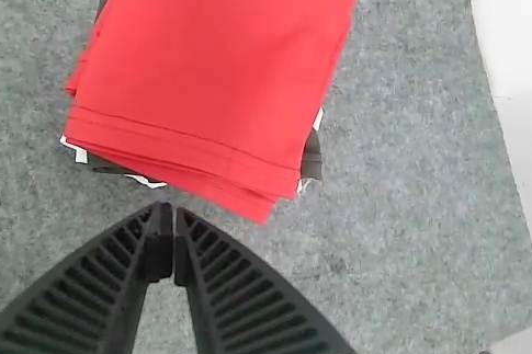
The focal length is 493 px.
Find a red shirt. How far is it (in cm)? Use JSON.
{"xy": [213, 40], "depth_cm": 28.6}
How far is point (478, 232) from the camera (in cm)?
41.8
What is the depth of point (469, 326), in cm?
40.4
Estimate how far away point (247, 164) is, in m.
0.28
